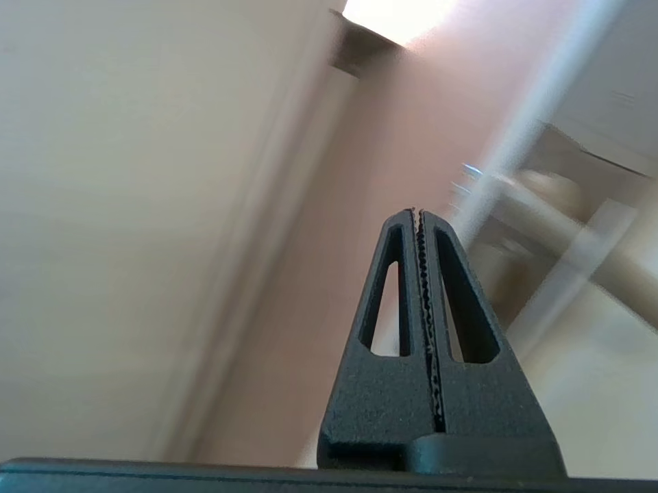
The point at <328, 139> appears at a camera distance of 630 mm.
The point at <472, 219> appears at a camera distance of 274 mm.
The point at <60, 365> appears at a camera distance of 623 mm.
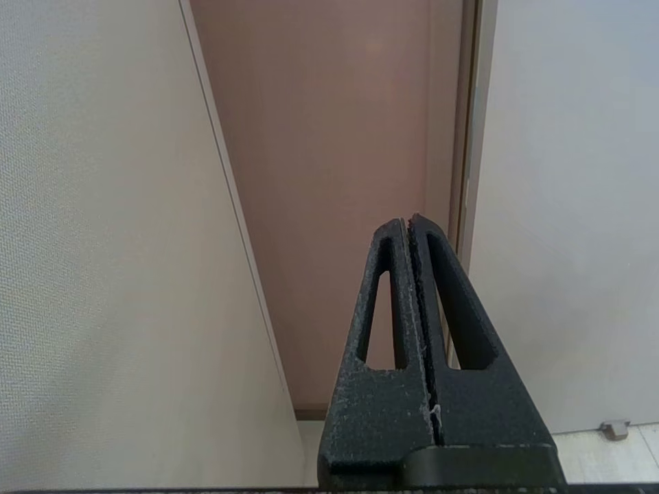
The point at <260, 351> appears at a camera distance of 623 mm.
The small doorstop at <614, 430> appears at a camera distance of 793 mm.
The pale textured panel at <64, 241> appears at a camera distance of 266 mm.
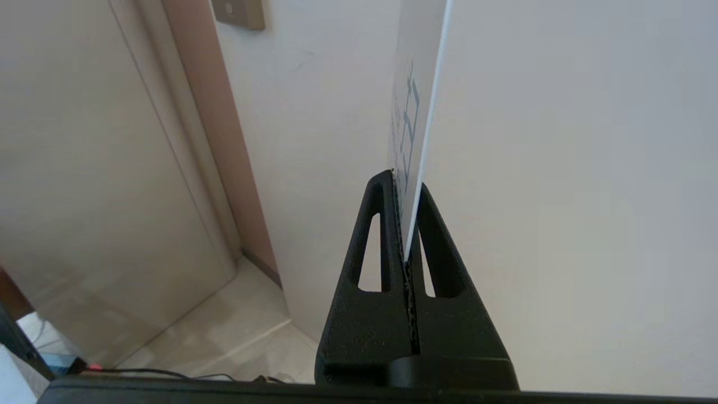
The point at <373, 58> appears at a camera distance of 377 mm.
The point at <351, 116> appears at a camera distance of 446 mm.
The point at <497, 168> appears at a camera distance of 362 mm.
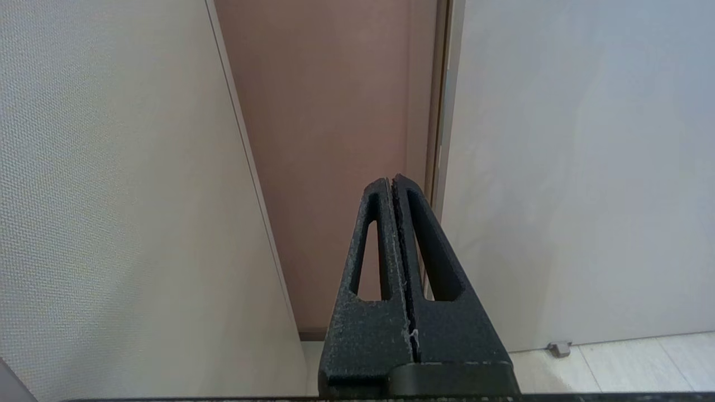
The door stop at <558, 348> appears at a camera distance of 845 mm.
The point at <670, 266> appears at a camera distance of 710 mm.
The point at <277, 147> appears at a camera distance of 643 mm.
